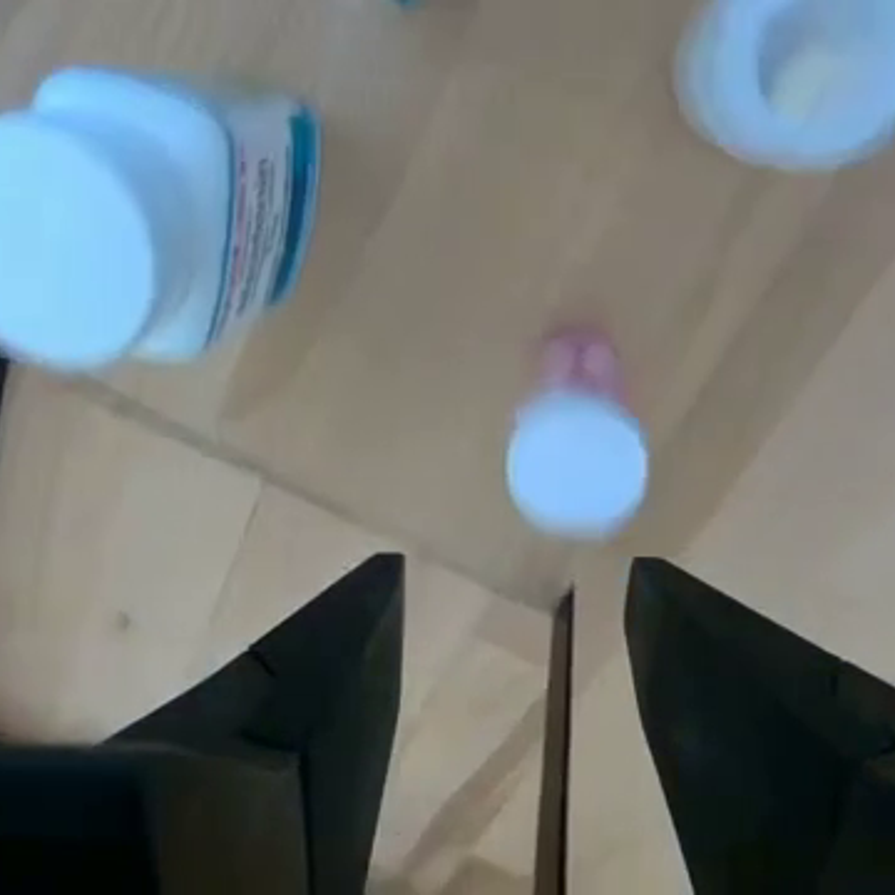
width across the white cap at (578, 453): 1 in
the white cap at (578, 453) depth: 6 in
the blue label at (259, 215) depth from viewpoint: 7 in
